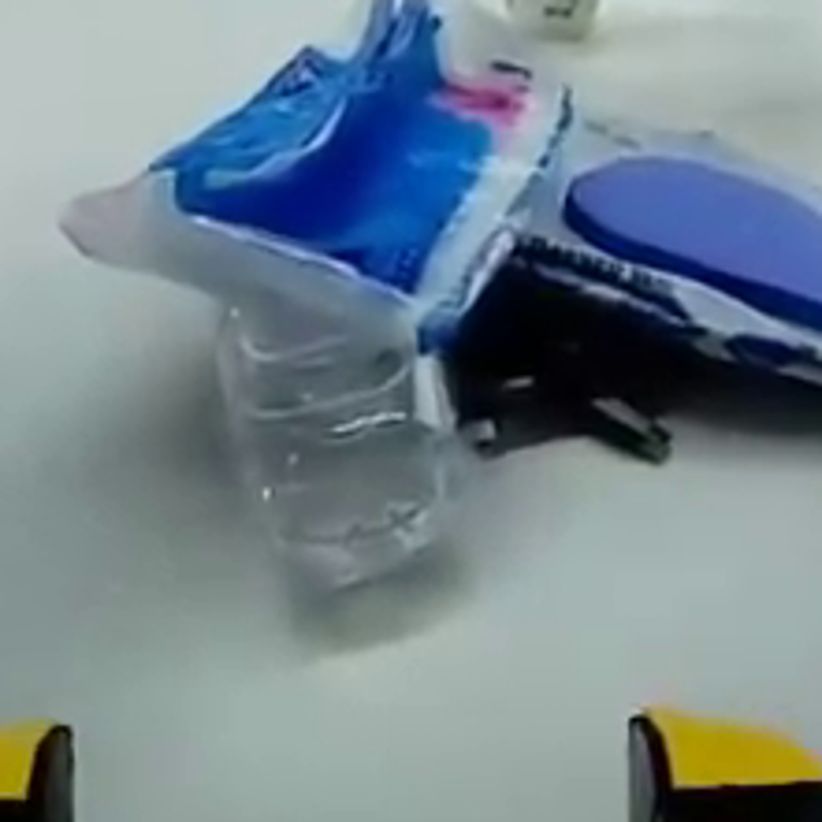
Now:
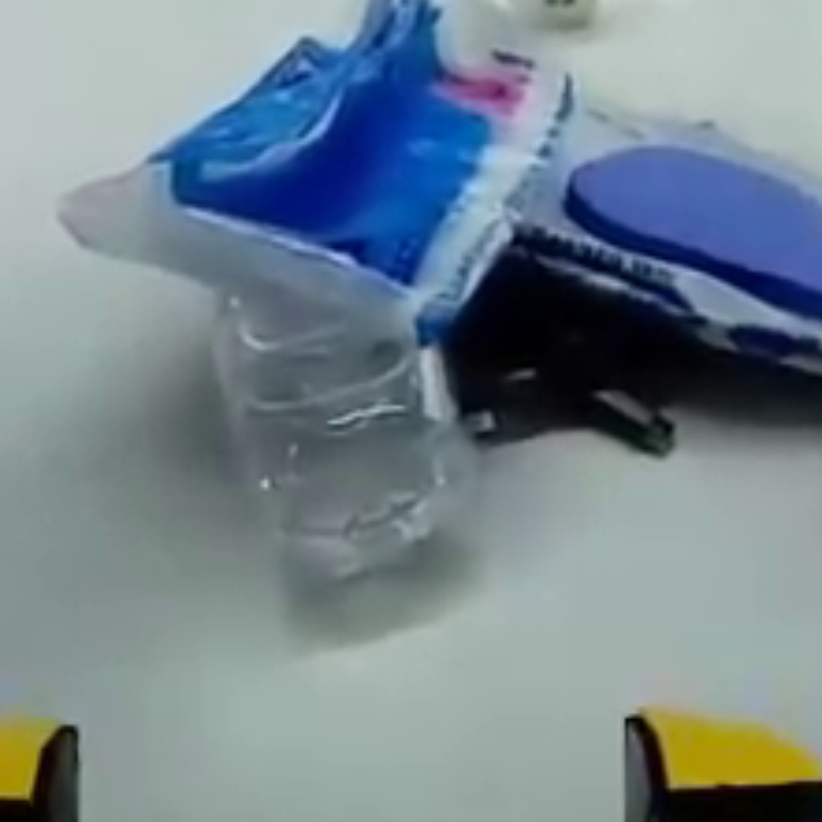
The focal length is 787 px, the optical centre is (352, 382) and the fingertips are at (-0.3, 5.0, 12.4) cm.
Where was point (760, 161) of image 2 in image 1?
[758, 172]
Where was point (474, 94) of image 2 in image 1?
[473, 105]
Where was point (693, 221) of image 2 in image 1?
[692, 231]
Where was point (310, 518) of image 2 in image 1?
[311, 527]
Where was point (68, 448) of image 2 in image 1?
[67, 455]
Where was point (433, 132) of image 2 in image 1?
[433, 142]
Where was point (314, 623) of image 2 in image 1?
[314, 630]
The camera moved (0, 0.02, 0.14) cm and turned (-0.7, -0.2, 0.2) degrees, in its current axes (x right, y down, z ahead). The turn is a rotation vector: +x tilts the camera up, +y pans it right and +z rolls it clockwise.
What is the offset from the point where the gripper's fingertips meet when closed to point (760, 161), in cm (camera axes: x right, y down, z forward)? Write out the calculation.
Same point in image 1: (758, 172)
Lens distortion: too large to triangulate
Estimated depth ≈ 26.4 cm
Right of the camera ≈ 15.6 cm
Down from the camera ≈ -8.5 cm
From the fingertips = (right, down, depth) - fingertips = (15.6, -8.5, 26.4) - (-0.3, 5.0, 12.4) = (15.9, -13.5, 14.0) cm
Is that point where the fingertips would close? no
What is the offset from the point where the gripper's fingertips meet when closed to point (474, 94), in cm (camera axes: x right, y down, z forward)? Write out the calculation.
Same point in image 1: (473, 105)
Lens distortion: too large to triangulate
Estimated depth ≈ 22.4 cm
Right of the camera ≈ 3.7 cm
Down from the camera ≈ -8.7 cm
From the fingertips = (right, down, depth) - fingertips = (3.7, -8.7, 22.4) - (-0.3, 5.0, 12.4) = (4.0, -13.7, 10.0) cm
Is that point where the fingertips would close? no
